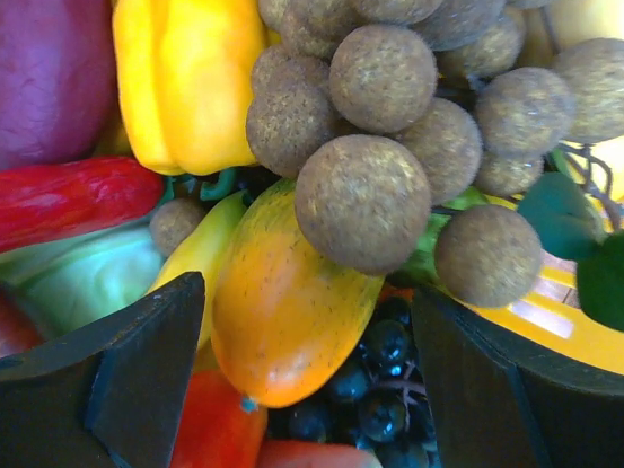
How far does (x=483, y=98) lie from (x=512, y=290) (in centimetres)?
4.8

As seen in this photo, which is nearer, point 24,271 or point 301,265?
point 301,265

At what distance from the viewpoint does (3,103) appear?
0.152m

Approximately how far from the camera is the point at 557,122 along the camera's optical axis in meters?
0.101

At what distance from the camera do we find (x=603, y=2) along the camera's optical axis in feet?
0.382

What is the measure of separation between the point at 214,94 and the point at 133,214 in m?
0.073

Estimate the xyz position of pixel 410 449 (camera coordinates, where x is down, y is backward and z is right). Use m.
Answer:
(0.080, -0.164, 0.037)

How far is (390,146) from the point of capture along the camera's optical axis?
0.085 m

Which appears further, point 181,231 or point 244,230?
point 181,231

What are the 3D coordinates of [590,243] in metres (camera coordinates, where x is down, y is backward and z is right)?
(0.003, -0.127, 0.080)

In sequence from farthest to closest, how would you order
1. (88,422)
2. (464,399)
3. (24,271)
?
(24,271) > (464,399) > (88,422)

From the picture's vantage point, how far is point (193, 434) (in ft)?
0.467

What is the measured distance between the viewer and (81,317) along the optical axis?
0.603ft

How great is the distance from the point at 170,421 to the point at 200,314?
3.6 centimetres

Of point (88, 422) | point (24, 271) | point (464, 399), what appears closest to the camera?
point (88, 422)

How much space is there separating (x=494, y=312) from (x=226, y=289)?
0.530ft

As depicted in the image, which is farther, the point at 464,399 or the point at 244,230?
the point at 244,230

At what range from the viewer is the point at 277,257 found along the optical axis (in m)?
0.136

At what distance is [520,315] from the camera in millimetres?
228

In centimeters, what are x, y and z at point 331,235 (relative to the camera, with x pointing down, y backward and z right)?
(0.0, -8.9, 0.4)

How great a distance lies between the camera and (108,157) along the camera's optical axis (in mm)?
176

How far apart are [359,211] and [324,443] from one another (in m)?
0.115

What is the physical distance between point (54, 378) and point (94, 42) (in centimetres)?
13.5
